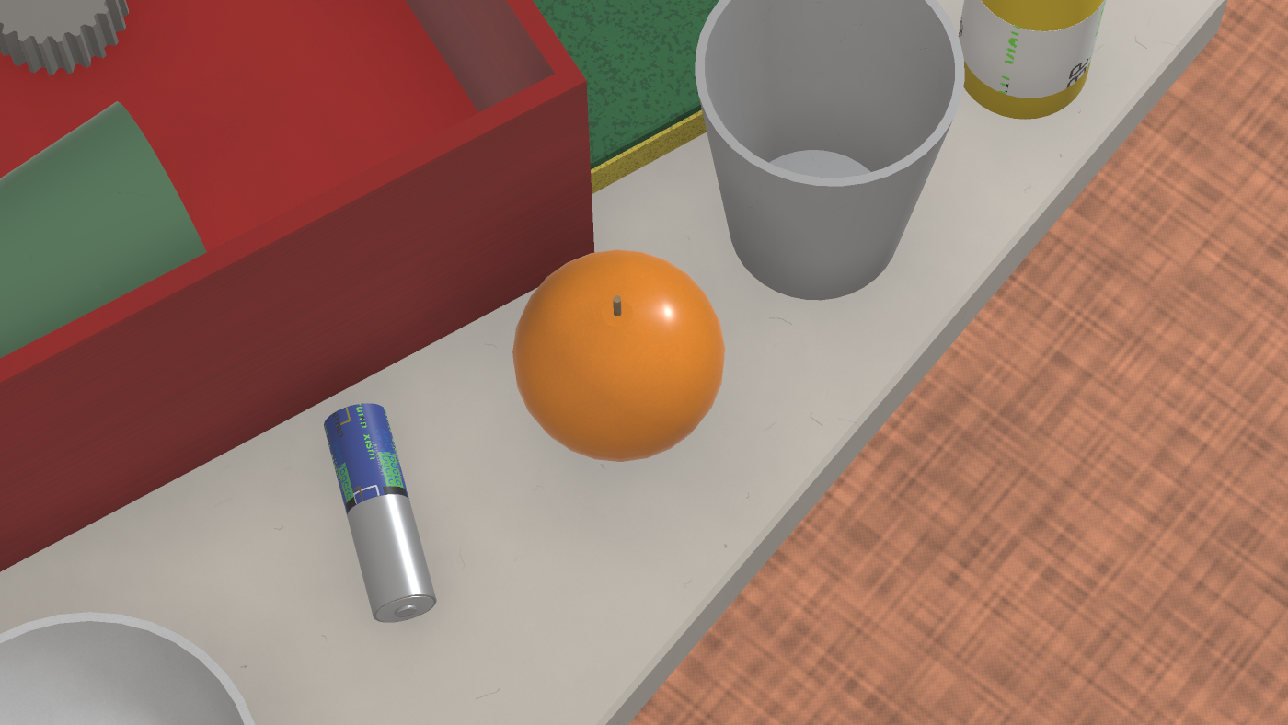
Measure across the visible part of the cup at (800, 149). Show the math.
Physical span ≈ 7.2 cm
Opposite edges: (711, 149), (939, 149)
Span in the image = 939 − 711 = 228 px
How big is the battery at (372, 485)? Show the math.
Physical span ≈ 7.3 cm
Opposite edges: (352, 406), (407, 620)
Span in the image = √((407 − 352)² + (620 − 406)²) = 221 px
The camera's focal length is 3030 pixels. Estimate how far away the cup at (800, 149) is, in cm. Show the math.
Depth = focal length × physical span ÷ span in the image = 3030 × 7.2 ÷ 228 = 95.7 cm
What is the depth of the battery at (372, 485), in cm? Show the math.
Depth = focal length × physical span ÷ span in the image = 3030 × 7.3 ÷ 221 = 100.1 cm
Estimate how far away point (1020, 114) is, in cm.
105.8
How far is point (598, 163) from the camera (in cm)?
103.0
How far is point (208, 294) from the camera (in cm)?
91.3
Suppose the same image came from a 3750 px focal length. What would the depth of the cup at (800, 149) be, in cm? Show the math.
Depth = focal length × physical span ÷ span in the image = 3750 × 7.2 ÷ 228 = 118.4 cm
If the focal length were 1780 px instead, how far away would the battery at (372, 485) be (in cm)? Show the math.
Depth = focal length × physical span ÷ span in the image = 1780 × 7.3 ÷ 221 = 58.8 cm
